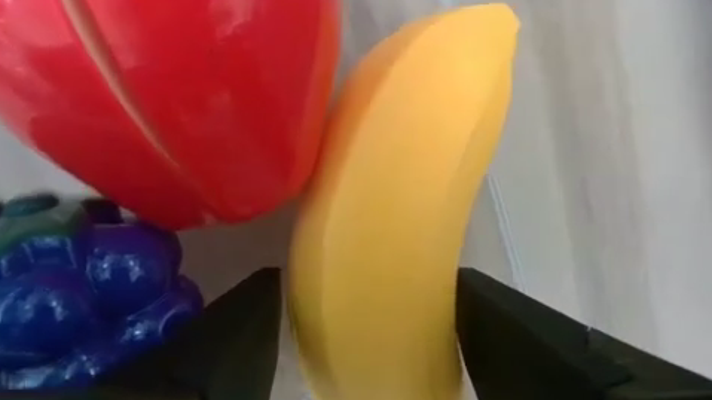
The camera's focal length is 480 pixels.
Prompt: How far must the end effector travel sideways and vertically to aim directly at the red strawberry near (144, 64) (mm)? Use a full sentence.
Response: Getting the TCP in line with the red strawberry near (144, 64) takes 34 millimetres left and 52 millimetres up.

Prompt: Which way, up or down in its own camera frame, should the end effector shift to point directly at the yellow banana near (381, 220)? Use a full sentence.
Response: For pointing at the yellow banana near (381, 220), the required shift in the wrist image is up.

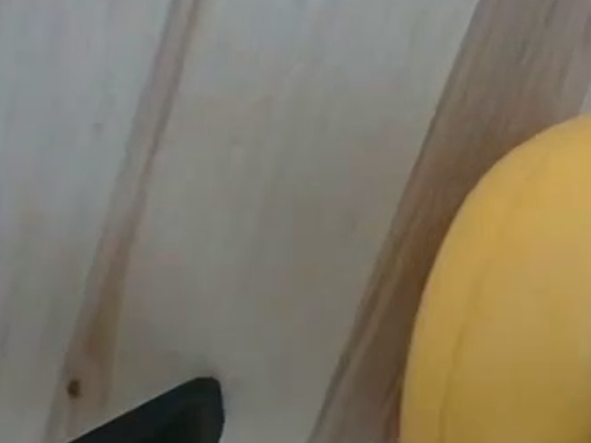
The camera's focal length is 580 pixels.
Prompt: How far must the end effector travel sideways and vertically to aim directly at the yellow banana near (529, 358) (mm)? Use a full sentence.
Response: Getting the TCP in line with the yellow banana near (529, 358) takes 16 millimetres right and 19 millimetres up.

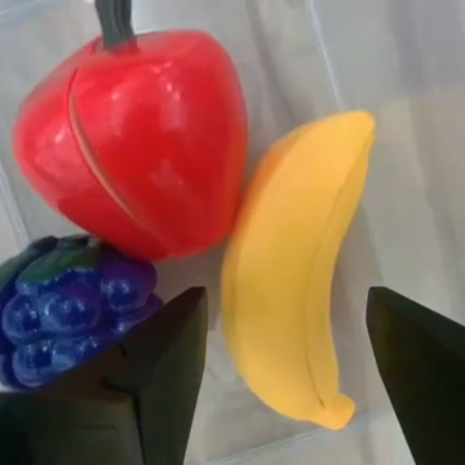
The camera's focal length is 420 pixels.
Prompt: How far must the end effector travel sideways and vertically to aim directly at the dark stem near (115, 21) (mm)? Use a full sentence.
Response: Getting the TCP in line with the dark stem near (115, 21) takes 42 millimetres left and 69 millimetres up.

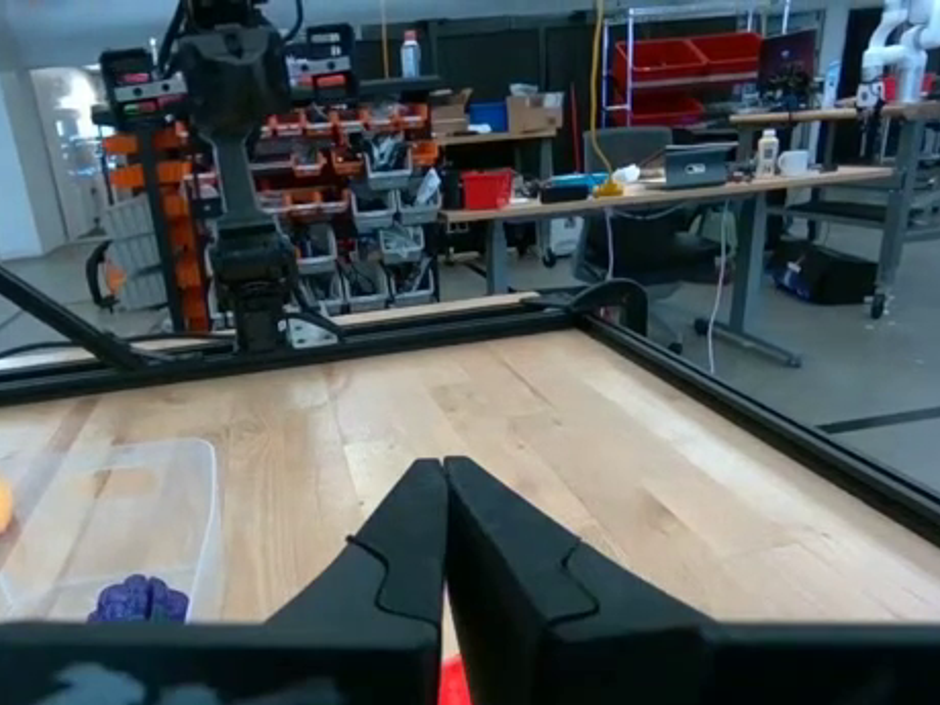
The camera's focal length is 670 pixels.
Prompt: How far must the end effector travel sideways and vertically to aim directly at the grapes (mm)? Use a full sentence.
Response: Getting the TCP in line with the grapes takes 117 millimetres left and 148 millimetres down.

